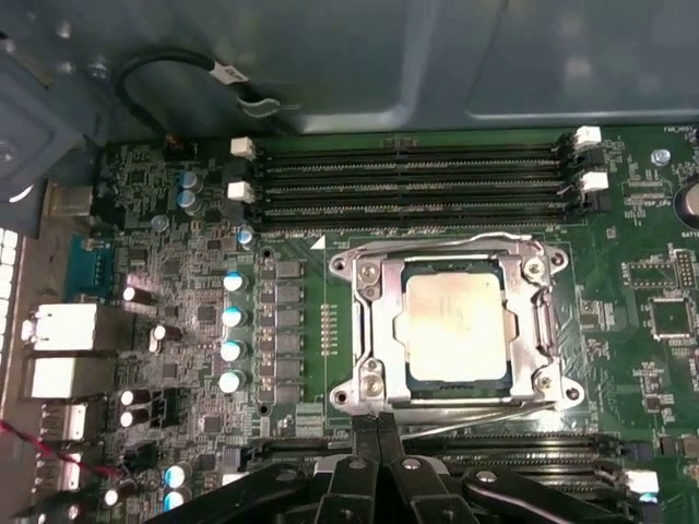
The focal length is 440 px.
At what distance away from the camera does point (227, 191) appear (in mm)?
197

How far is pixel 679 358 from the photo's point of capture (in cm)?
17.7

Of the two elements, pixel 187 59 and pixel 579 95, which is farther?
pixel 579 95

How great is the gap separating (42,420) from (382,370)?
5.25 inches

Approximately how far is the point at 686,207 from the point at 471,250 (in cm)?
9.5

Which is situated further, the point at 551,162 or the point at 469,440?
the point at 551,162

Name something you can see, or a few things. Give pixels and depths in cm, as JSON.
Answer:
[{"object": "green motherboard", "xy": [655, 317], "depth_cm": 18.1}, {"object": "cpu", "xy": [453, 325], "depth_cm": 17.5}]

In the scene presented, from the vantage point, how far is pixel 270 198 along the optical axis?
192 mm

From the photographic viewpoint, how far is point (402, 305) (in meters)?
0.178

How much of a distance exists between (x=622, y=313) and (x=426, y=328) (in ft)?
0.277

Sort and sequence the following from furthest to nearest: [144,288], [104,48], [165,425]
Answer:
[144,288] → [165,425] → [104,48]

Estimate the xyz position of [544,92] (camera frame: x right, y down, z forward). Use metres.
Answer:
(0.081, -0.072, 0.176)

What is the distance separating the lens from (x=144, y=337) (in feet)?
0.611

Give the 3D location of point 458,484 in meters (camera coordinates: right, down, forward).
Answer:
(0.028, 0.055, 0.109)

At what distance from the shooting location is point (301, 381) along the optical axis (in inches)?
7.07

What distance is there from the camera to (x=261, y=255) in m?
0.192

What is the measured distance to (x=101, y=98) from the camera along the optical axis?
0.162 meters

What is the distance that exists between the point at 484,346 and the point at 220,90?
0.147m
